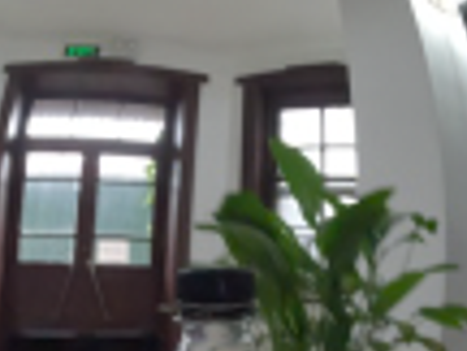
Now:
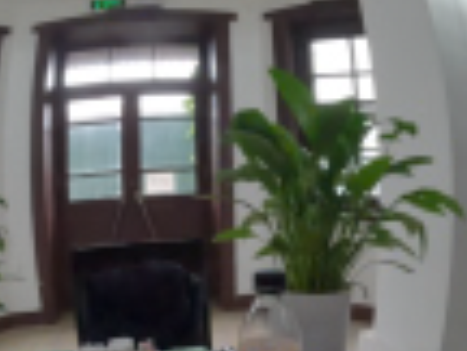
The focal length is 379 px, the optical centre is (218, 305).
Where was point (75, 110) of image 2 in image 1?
[34, 163]
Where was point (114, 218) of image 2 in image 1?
[63, 286]
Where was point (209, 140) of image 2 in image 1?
[168, 210]
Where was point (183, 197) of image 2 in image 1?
[136, 269]
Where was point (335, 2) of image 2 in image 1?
[313, 69]
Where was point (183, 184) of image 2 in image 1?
[137, 254]
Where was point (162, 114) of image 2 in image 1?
[121, 178]
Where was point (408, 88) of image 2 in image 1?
[398, 167]
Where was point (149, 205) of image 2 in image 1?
[100, 275]
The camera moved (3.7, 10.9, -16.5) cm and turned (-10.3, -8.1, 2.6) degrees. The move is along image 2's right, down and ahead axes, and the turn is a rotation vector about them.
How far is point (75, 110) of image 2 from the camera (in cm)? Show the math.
Match in image 1: (34, 163)
Lens distortion: too large to triangulate
Estimated depth ~ 333.1 cm
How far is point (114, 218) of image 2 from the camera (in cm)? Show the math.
Match in image 1: (63, 286)
Lens distortion: too large to triangulate
Estimated depth ~ 368.7 cm
